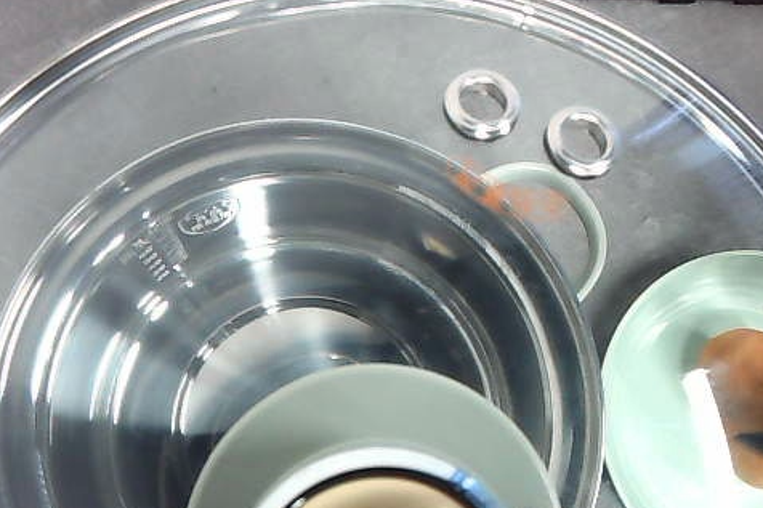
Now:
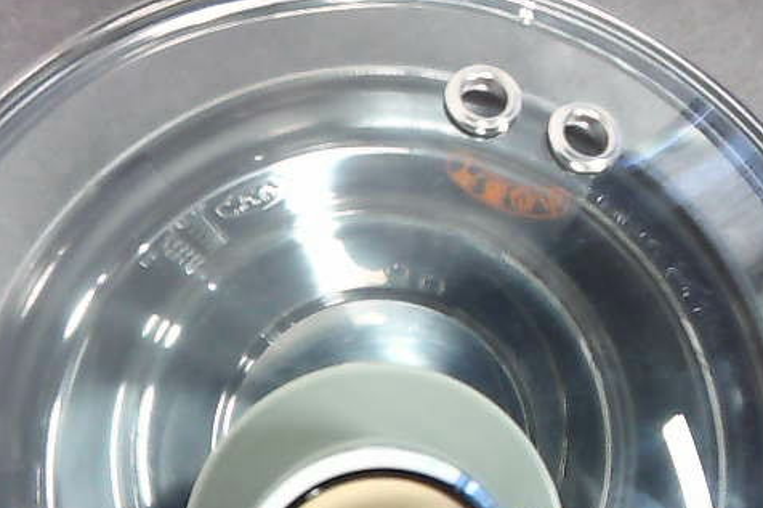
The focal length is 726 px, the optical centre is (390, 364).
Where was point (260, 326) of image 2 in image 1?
[212, 326]
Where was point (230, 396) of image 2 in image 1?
[188, 381]
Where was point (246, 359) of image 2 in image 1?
[201, 352]
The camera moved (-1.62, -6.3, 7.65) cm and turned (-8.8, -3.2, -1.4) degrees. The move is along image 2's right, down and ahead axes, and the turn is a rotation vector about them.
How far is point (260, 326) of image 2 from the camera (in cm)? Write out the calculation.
Same point in image 1: (212, 326)
Lens distortion: small
Corrected for the turn = (212, 326) rotated by (8.8, 3.2, 1.4) degrees = (254, 210)
Disparity in y = 210 - 326 = -116 px
Pixels from centre = 210 - 364 = -154 px
Depth = (focal length * move down - pixels from centre * move ahead) / disparity = (726 * (-6.3) - (-154) * 7.65) / (-116) = (-4573.8 - (-1178.1)) / (-116) = -3395.7 / (-116) = 29.3 cm
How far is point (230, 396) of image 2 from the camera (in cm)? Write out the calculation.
Same point in image 1: (188, 381)
Lens distortion: small
Corrected for the turn = (188, 381) rotated by (8.8, 3.2, 1.4) degrees = (231, 265)
Disparity in y = 265 - 396 = -131 px
Pixels from centre = 265 - 364 = -99 px
Depth = (focal length * move down - pixels from centre * move ahead) / disparity = (726 * (-6.3) - (-99) * 7.65) / (-131) = (-4573.8 - (-757.35)) / (-131) = -3816.45 / (-131) = 29.1 cm
